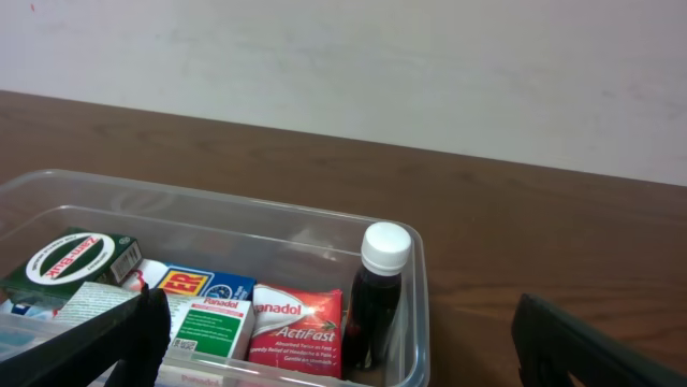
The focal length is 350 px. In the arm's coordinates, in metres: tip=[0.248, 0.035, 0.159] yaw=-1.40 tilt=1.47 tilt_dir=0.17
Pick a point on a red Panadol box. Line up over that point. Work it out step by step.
Red Panadol box: at (295, 329)
Going straight down, the gripper lands: below the picture
Error right in the picture: about -0.028 m
Error up in the picture: about 0.093 m
Picture right, in the arm's axes = (cos(yaw), sin(yaw)) = (cos(-1.40), sin(-1.40)) = (0.170, -0.985)
Picture up, in the arm's axes = (-sin(yaw), cos(yaw)) = (0.985, 0.170)
Move = error right * picture right + error up * picture up = -0.028 * (0.170, -0.985) + 0.093 * (0.985, 0.170) = (0.087, 0.043) m
New position = tip + move = (0.248, 0.035) + (0.087, 0.043) = (0.335, 0.078) m
Distance to move = sqrt(0.087^2 + 0.043^2) = 0.097 m
Lined up before the move (within 0.02 m)? 0.097 >= 0.02, so no
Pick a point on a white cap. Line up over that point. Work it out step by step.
White cap: at (386, 247)
Going straight down, the gripper lands: below the picture
Error right in the picture: about 0.028 m
Error up in the picture: about 0.096 m
Picture right, in the arm's axes = (cos(yaw), sin(yaw)) = (cos(-1.40), sin(-1.40)) = (0.170, -0.985)
Picture up, in the arm's axes = (-sin(yaw), cos(yaw)) = (0.985, 0.170)
Move = error right * picture right + error up * picture up = 0.028 * (0.170, -0.985) + 0.096 * (0.985, 0.170) = (0.099, -0.011) m
New position = tip + move = (0.248, 0.035) + (0.099, -0.011) = (0.347, 0.024) m
Distance to move = sqrt(0.099^2 + (-0.011)^2) = 0.100 m
Lined up before the move (within 0.02 m)? 0.100 >= 0.02, so no
